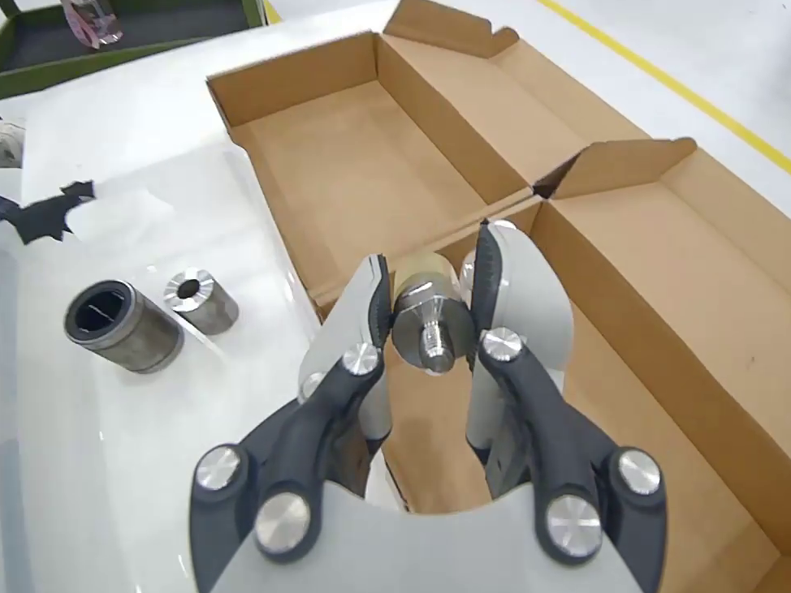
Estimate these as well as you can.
The small plastic bottle is the target. Does the dark cylindrical bearing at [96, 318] need to go farther from the camera or closer to it to reach it? Answer with one word.

farther

With the gripper fingers opening to 4 cm, is the dark cylindrical bearing too wide to fit between them? (yes/no)

yes

Relative to where the small plastic bottle is in the frame, is the dark cylindrical bearing up or down?

down

Please say which way the dark cylindrical bearing must be moved horizontally for it to be centred in this photo.

right

